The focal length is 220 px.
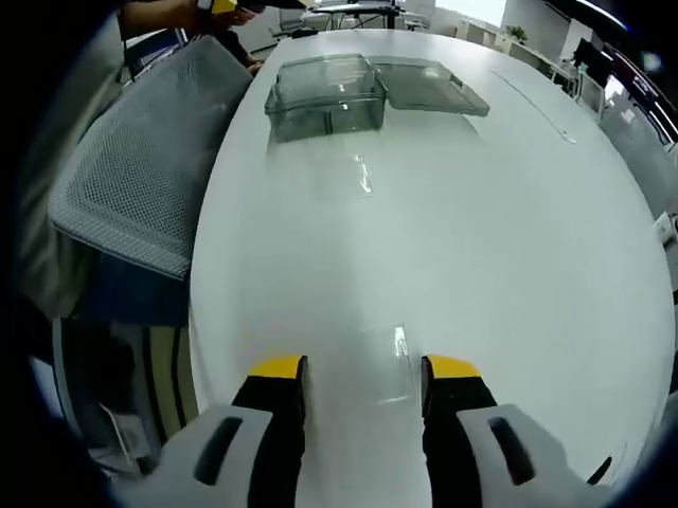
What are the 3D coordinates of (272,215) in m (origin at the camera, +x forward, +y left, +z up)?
(0.170, 0.068, 0.034)

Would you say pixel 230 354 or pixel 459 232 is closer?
pixel 230 354

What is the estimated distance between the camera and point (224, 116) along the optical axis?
257mm

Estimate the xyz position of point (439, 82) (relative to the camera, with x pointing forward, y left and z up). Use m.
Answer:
(0.228, -0.116, 0.249)

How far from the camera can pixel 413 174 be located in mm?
184

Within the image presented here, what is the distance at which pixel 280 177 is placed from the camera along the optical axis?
186 millimetres

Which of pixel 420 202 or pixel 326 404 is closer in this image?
pixel 326 404

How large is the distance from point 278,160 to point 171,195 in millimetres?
119

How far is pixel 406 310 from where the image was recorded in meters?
0.140

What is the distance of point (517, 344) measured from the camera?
0.414 feet

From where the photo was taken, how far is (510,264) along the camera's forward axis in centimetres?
15.0

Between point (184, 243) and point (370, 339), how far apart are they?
7.15 inches

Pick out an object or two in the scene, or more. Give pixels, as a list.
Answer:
- clear compartment box (322, 101)
- grey mesh chair (139, 169)

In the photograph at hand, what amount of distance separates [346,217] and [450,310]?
0.101 metres

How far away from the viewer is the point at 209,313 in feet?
0.459

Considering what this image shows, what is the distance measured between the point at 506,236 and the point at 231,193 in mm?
252

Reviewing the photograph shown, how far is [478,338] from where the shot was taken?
13.1 centimetres

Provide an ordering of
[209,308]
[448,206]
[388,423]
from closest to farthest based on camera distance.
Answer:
[388,423] < [209,308] < [448,206]
